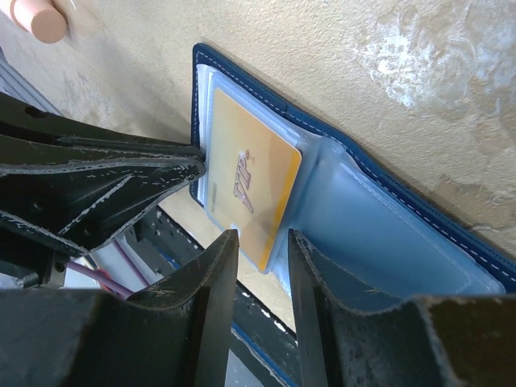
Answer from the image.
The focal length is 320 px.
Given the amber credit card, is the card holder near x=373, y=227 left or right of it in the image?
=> Right
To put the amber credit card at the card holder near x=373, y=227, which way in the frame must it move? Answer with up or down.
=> Down
